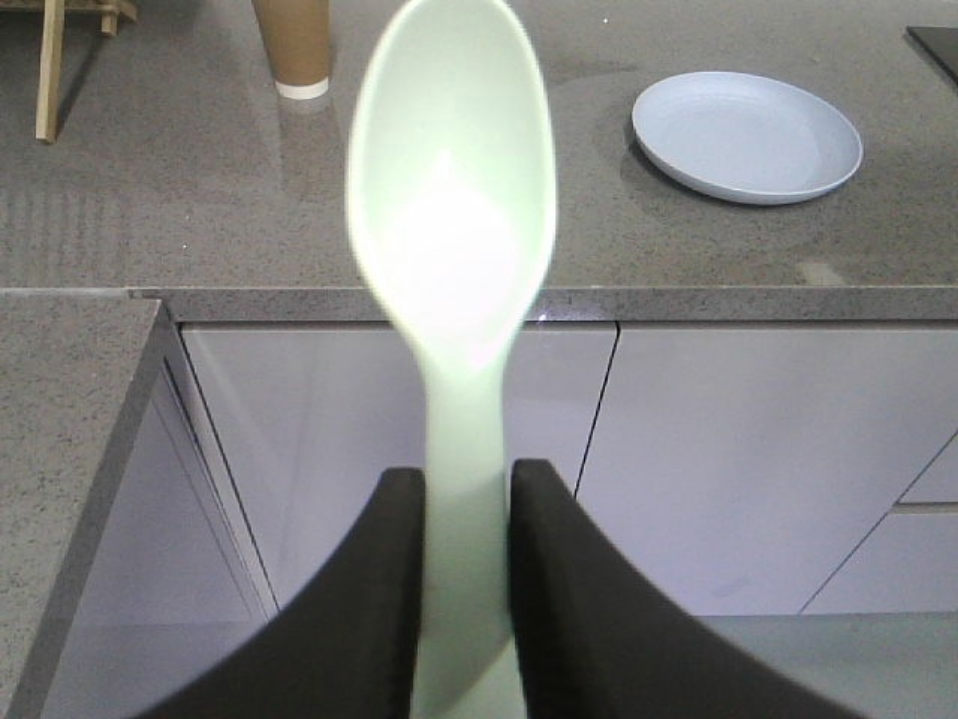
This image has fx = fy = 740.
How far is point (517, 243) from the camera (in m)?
0.15
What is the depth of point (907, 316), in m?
0.66
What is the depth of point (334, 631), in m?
0.07
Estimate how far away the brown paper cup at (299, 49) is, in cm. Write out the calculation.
Real size ≈ 6.5 cm
Opposite edges: (265, 49), (328, 49)
Size in pixels = 328 − 265 = 63 px
Distance = focal length × real size / size in pixels = 740 × 6.5 / 63 = 76.3 cm
